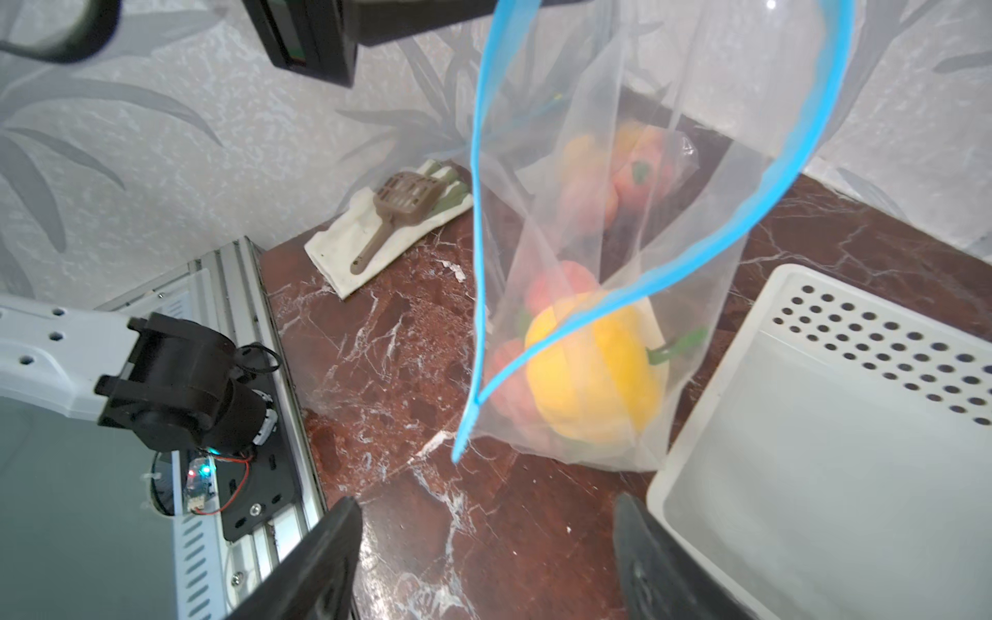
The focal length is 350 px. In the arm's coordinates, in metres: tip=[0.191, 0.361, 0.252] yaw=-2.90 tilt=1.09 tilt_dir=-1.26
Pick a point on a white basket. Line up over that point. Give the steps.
White basket: at (821, 489)
Going straight down, the gripper lands at: (525, 559)
Gap right in the image ≈ 0.247 m
Gap up in the image ≈ 0.045 m
Image right, in the arm's axes = (cos(yaw), sin(yaw)) = (cos(-2.90), sin(-2.90)) = (-0.971, -0.239)
Image up, in the arm's axes = (-sin(yaw), cos(yaw)) = (0.239, -0.971)
Move = gap right × image right + gap up × image up = 0.247 × (-0.971, -0.239) + 0.045 × (0.239, -0.971) = (-0.229, -0.103) m
Goal = tip + move = (0.191, 0.361) + (-0.229, -0.103) = (-0.038, 0.258) m
Length of the move = √((-0.229)² + (-0.103)²) = 0.251 m
Lined up to begin with (within 0.02 m)? 0.251 ≥ 0.02, so no
